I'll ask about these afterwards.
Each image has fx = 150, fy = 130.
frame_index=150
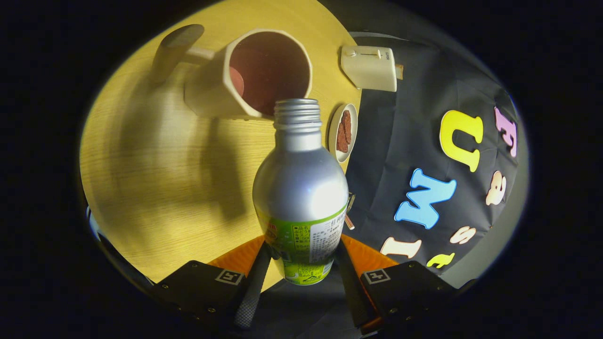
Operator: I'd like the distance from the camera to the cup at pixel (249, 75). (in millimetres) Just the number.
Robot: 146
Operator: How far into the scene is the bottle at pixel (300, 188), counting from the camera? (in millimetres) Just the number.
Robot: 77
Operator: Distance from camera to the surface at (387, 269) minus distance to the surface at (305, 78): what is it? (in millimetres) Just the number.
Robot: -51
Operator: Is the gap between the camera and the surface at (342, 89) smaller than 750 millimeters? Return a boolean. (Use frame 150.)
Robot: True
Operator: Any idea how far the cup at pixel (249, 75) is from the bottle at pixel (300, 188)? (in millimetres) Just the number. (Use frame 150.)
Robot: 182
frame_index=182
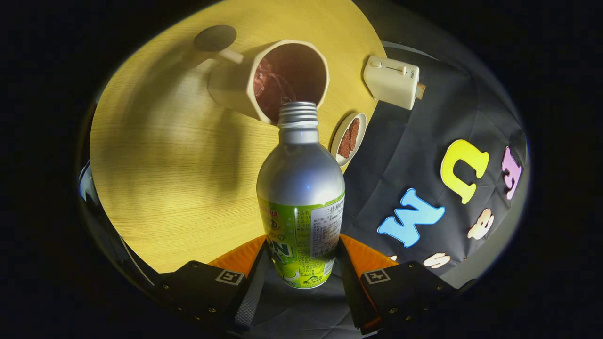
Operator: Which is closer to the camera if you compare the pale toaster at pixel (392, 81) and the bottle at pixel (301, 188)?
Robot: bottle
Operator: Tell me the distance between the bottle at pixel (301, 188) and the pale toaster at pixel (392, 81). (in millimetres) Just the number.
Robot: 430
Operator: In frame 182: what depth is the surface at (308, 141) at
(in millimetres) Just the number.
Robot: 91
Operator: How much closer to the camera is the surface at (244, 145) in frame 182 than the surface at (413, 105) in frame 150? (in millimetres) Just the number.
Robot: 308
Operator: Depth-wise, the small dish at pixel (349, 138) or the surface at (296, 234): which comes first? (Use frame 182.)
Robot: surface at (296, 234)
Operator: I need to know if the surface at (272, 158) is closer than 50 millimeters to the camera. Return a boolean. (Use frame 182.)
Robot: False
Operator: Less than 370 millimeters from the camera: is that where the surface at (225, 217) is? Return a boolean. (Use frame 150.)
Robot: True
